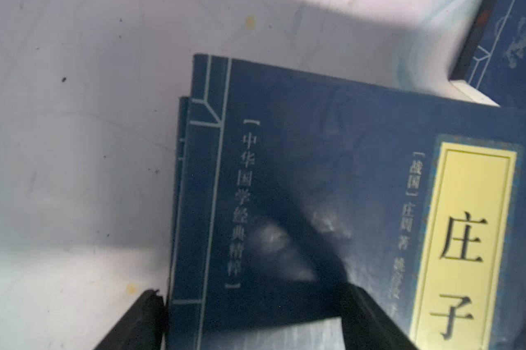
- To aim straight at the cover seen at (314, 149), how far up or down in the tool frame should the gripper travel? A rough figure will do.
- 44 millimeters up
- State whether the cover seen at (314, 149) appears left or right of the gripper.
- right
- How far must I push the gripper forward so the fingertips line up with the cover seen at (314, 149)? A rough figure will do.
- 15 millimeters
